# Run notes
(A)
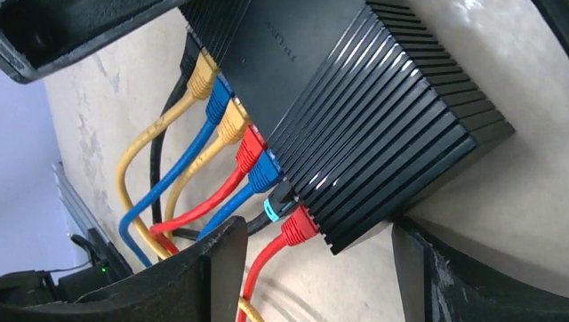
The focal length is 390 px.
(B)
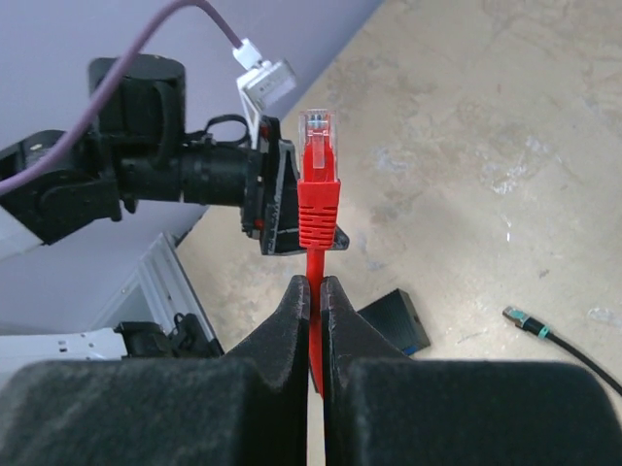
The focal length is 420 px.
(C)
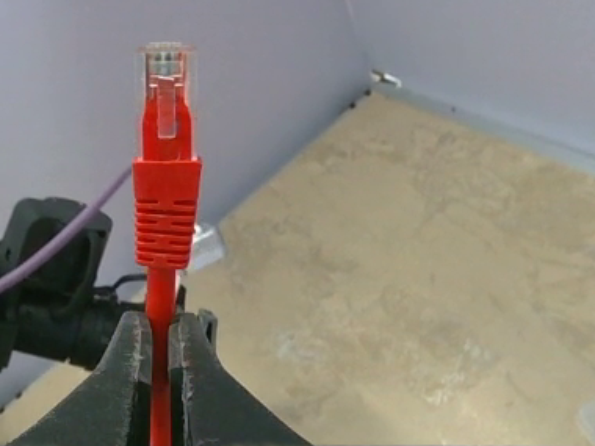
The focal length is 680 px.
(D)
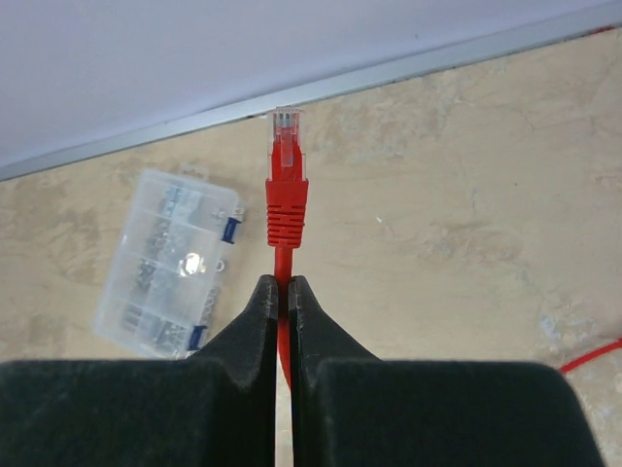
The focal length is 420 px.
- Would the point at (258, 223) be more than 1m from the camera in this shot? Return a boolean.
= False
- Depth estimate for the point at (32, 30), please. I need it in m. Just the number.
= 0.375
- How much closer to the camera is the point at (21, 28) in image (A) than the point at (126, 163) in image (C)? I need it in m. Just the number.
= 0.701
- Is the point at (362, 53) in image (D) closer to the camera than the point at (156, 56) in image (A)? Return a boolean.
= False
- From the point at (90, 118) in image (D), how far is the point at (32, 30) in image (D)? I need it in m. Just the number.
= 0.161
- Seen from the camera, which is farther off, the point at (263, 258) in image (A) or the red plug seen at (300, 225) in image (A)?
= point at (263, 258) in image (A)
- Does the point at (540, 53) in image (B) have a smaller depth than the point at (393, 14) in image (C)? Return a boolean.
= True
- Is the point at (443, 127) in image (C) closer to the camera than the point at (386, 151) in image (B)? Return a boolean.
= False
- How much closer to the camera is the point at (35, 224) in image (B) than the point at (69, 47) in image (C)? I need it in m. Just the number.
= 0.404
